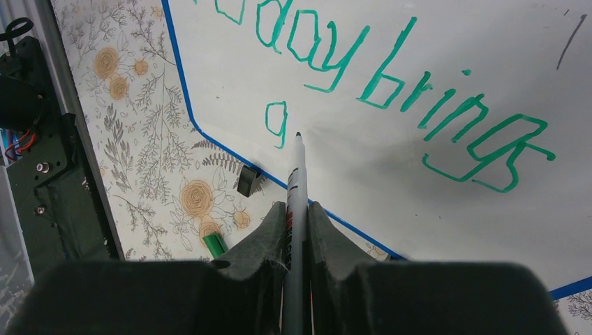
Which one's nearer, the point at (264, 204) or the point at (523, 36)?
The point at (523, 36) is closer.

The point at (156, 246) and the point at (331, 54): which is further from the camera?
The point at (156, 246) is deeper.

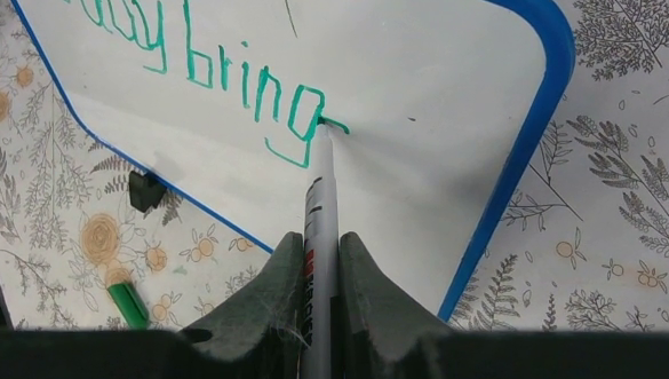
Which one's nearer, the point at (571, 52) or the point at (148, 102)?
The point at (571, 52) is closer.

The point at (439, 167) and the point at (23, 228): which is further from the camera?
The point at (23, 228) is deeper.

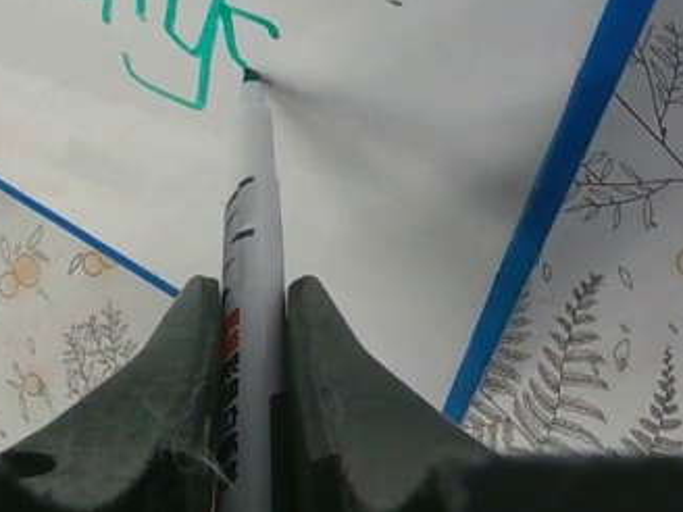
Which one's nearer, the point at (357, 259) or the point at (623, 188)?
The point at (357, 259) is closer.

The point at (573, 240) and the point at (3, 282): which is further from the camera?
The point at (3, 282) is deeper.

